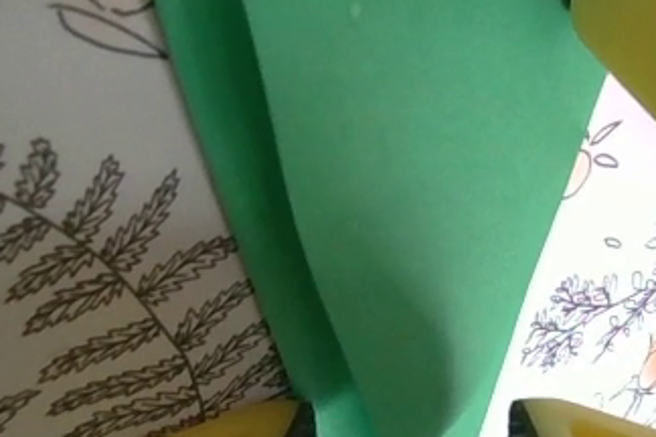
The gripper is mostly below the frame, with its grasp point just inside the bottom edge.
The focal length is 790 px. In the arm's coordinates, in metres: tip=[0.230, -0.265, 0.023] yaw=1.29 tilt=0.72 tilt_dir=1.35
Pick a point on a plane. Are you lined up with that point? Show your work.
Plane: pixel (412, 61)
Where the gripper would land if it went straight down: (376, 403)
Offset right in the picture ≈ 0.007 m
Offset up in the picture ≈ 0.043 m
Picture right, in the arm's axes = (cos(yaw), sin(yaw)) = (cos(1.29), sin(1.29)) = (0.277, 0.961)
Picture up, in the arm's axes = (-sin(yaw), cos(yaw)) = (-0.961, 0.277)
Move = offset right · picture right + offset up · picture up = 0.007 · (0.277, 0.961) + 0.043 · (-0.961, 0.277) = (-0.039, 0.019) m
New position = tip + move = (0.230, -0.265) + (-0.039, 0.019) = (0.191, -0.246) m
Distance to move = √((-0.039)² + 0.019²) = 0.043 m
Lined up (within 0.02 m)? 0.043 ≥ 0.02, so no
